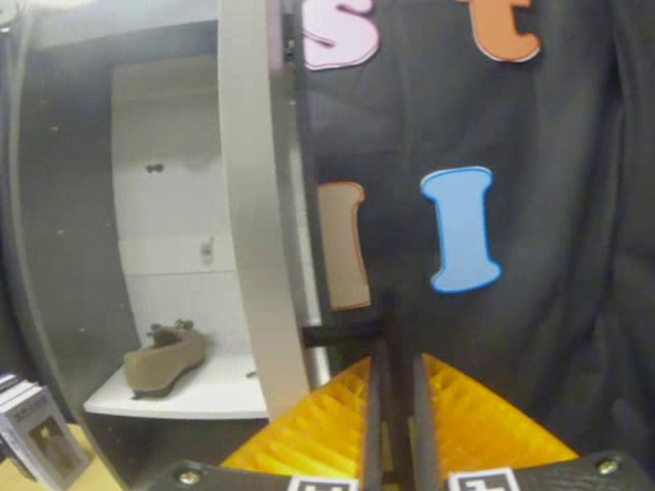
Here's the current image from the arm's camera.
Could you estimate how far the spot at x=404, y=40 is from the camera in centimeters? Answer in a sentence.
The spot at x=404, y=40 lies at roughly 85.6 centimeters from the camera.
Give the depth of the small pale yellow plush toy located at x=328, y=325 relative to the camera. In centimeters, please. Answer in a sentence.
I can't answer that: there isn't a small pale yellow plush toy in the photo.
